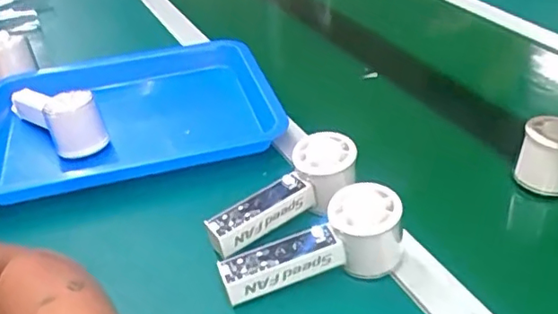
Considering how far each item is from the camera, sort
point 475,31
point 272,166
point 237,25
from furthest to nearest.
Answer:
point 237,25
point 475,31
point 272,166

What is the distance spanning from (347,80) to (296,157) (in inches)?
16.55

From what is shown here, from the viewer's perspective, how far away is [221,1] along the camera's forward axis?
4.860 feet

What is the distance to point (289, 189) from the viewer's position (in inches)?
20.16

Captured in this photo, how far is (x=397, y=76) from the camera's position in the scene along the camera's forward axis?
0.807 m

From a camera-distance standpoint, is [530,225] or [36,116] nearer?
[530,225]

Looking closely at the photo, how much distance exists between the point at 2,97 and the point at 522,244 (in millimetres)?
654

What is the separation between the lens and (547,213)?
562 mm

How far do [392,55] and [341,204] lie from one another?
0.469 m

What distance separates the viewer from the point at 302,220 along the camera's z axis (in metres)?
0.536

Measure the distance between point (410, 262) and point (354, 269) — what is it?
0.051 metres

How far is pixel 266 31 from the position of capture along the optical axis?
131.9 centimetres

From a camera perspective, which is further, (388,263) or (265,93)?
(265,93)

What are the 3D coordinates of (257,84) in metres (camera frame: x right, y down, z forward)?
(-0.026, -0.089, 0.713)

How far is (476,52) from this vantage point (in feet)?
3.604

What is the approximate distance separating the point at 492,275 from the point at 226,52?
0.448m

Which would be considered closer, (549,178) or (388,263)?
(388,263)

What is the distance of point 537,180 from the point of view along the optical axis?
1.801 ft

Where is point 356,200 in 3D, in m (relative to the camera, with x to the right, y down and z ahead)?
(0.061, 0.034, 0.455)

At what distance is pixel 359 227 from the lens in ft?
1.429

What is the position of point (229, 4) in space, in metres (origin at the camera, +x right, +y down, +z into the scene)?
(-0.127, -0.389, 1.463)

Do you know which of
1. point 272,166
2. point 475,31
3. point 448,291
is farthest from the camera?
point 475,31

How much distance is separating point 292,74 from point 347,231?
2.369 ft
